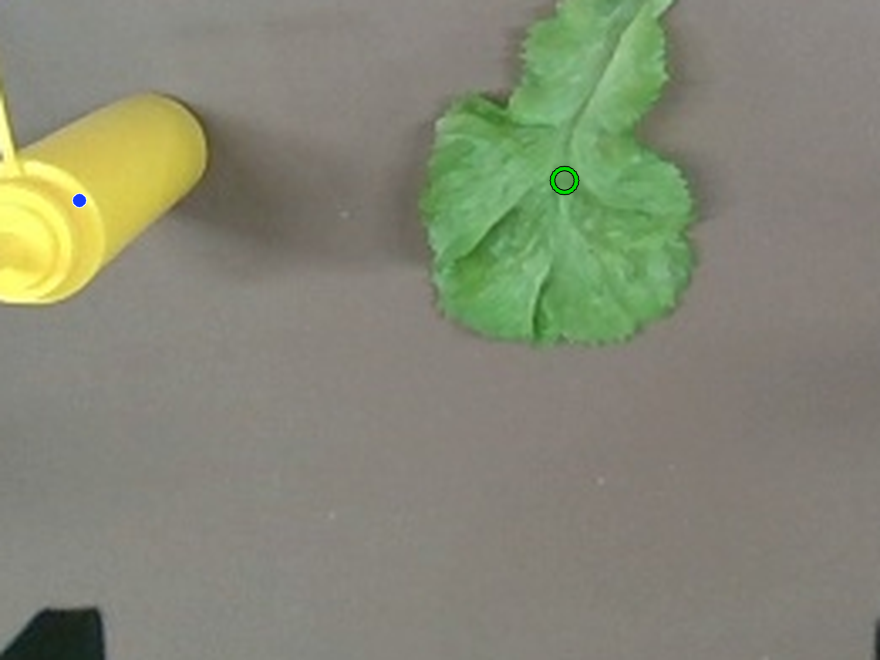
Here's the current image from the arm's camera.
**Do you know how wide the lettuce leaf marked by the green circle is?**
9.6 cm

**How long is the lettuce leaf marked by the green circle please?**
14.2 cm

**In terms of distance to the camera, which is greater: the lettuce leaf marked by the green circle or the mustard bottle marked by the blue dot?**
The lettuce leaf

